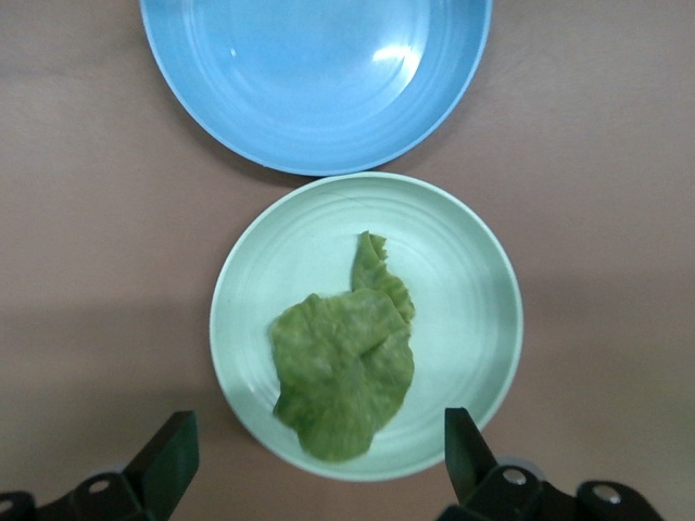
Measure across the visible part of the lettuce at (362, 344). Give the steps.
Physical size ≈ 11.8 cm
Opposite edges: (282, 422), (410, 298)
Size in the image = √((410 - 282)² + (422 - 298)²) = 178 px
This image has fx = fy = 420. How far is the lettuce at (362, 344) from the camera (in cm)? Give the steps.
Distance from the camera = focal length × physical size / size in the image = 420 × 11.8 / 178 = 27.8 cm
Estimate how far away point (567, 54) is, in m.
0.276
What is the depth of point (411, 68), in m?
0.266
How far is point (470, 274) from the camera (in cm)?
27.6
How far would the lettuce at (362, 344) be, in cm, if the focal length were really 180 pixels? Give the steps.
Distance from the camera = focal length × physical size / size in the image = 180 × 11.8 / 178 = 11.9 cm
